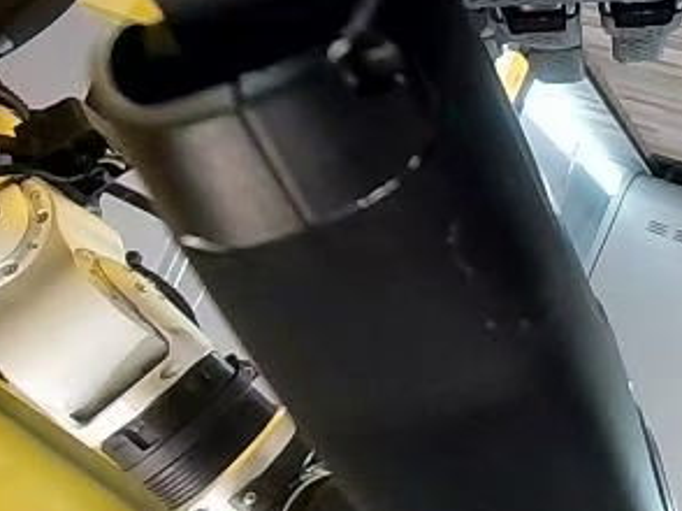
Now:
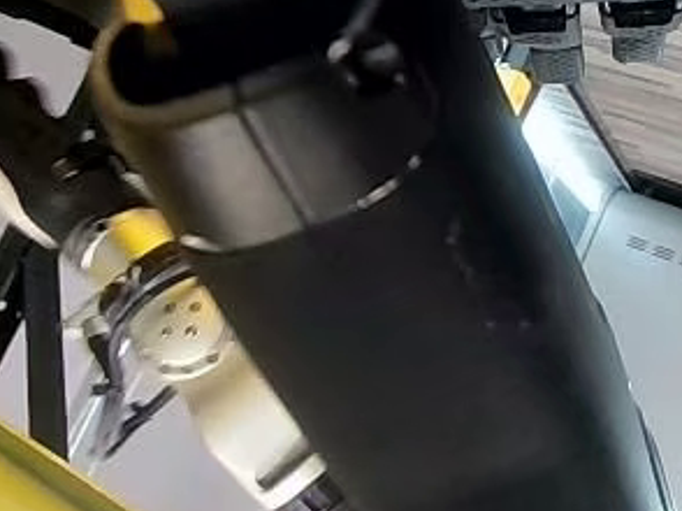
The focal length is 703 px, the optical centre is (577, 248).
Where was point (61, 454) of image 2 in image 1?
hidden
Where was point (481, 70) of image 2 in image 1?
on the gripper
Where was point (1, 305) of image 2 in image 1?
hidden
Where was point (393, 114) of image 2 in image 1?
on the gripper
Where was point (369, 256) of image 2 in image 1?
on the gripper
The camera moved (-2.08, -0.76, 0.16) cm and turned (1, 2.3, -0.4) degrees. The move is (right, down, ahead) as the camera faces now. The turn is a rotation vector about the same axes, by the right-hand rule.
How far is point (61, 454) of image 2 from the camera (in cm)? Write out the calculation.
Match in image 1: hidden, so can't triangulate
Depth by eye ≈ 64.5 cm
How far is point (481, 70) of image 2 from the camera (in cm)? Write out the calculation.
Match in image 1: it moves with the camera, so can't triangulate
Depth by eye ≈ 6.9 cm
